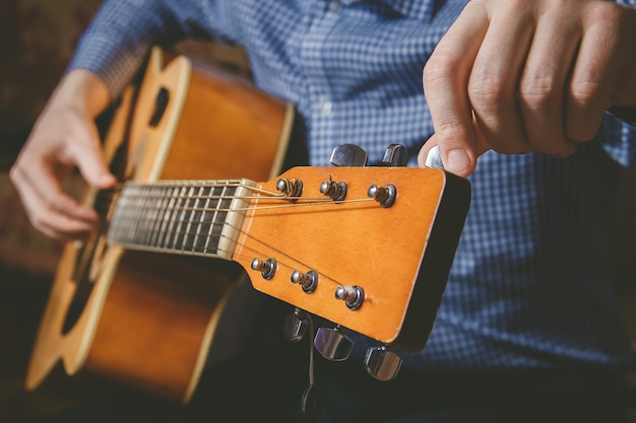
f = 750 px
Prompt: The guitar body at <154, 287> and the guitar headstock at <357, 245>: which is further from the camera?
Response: guitar body

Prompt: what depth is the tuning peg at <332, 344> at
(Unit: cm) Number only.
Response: 45.6

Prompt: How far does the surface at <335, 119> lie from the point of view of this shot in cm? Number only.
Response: 72.3

